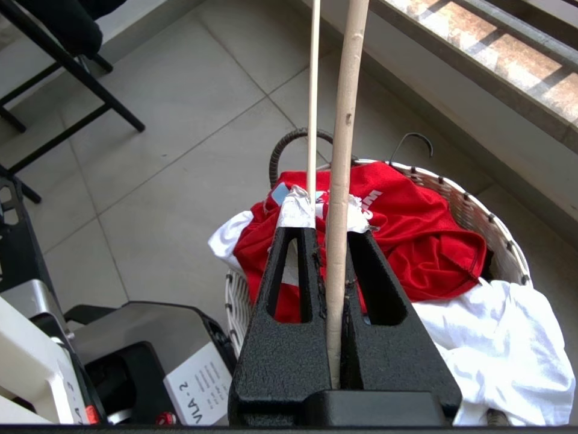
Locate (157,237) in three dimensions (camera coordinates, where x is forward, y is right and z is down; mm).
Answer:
(1020, -345, 54)

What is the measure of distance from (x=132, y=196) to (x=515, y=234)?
0.957m

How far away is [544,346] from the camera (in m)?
0.361

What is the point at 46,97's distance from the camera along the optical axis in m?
1.381

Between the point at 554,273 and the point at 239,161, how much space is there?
74.5cm

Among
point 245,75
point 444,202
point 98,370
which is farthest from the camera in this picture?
point 245,75

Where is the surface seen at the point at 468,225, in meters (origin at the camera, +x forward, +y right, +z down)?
(0.474, 0.217, 0.010)

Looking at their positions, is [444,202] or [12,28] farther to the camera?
[12,28]

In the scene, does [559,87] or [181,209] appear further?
[181,209]

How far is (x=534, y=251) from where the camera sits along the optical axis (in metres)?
0.740

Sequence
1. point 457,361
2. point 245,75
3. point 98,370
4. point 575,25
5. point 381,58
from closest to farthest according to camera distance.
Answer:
point 457,361 → point 575,25 → point 98,370 → point 381,58 → point 245,75

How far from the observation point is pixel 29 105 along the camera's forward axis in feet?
4.509

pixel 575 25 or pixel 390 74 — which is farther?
pixel 390 74

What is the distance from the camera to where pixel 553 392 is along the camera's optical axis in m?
0.347

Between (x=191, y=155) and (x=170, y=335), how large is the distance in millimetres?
623

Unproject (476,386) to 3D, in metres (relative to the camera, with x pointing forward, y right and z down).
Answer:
(0.354, 0.170, 0.154)

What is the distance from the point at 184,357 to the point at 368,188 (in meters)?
0.374

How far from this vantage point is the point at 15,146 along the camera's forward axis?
1396mm

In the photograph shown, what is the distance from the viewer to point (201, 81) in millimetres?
1228

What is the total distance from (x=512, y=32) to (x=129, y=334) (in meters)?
0.786

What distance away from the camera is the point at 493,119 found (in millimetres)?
691

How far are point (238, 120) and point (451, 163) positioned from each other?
579mm

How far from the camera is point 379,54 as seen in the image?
0.922 m
